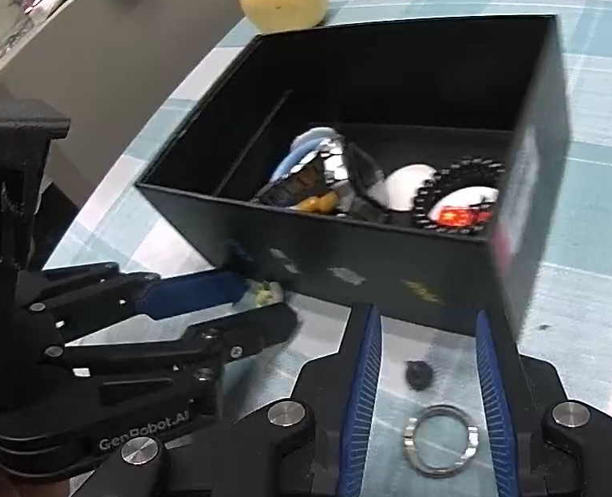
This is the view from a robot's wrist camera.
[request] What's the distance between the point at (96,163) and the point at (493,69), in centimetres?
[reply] 41.1cm
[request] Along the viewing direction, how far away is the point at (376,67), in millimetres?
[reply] 244mm
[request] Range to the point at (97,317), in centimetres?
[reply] 21.5cm
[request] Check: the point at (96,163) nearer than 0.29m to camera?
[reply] no
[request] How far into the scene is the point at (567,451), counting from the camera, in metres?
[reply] 0.068m
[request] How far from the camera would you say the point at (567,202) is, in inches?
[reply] 7.8in
